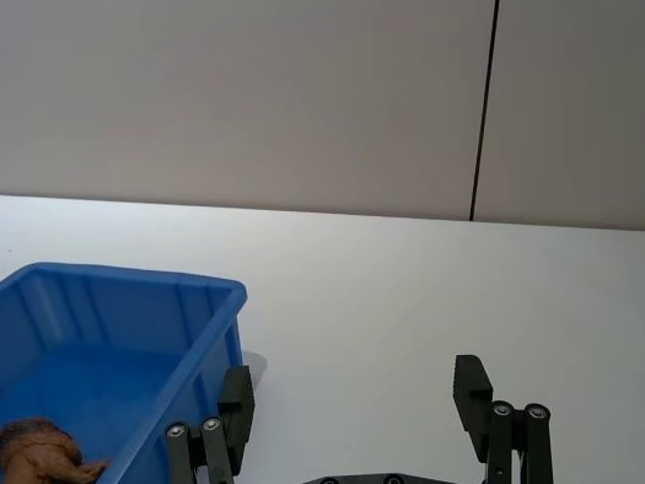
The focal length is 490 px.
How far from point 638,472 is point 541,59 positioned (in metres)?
0.374

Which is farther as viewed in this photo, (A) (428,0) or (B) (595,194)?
(B) (595,194)

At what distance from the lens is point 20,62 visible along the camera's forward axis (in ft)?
1.849

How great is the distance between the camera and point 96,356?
376 millimetres

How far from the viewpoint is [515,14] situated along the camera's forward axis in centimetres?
45.7

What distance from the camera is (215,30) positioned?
511 mm

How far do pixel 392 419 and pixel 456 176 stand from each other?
315 mm

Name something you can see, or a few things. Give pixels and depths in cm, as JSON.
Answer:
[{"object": "brown doll", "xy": [28, 460], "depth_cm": 25.3}, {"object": "box", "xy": [119, 279], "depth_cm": 35.2}]

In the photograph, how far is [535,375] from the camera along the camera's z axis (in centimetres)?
34.9

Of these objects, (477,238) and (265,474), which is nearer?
(265,474)

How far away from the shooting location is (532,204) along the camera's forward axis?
54.8cm

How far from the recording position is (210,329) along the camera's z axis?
0.295m

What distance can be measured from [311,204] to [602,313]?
0.336m

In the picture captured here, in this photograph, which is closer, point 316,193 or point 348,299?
point 348,299

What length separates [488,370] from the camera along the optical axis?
0.356 m

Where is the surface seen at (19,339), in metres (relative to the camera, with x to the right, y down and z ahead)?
(-0.219, 0.071, 0.353)

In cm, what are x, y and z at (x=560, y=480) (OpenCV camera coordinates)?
(14.1, 14.1, 27.6)

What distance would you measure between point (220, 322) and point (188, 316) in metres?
0.063
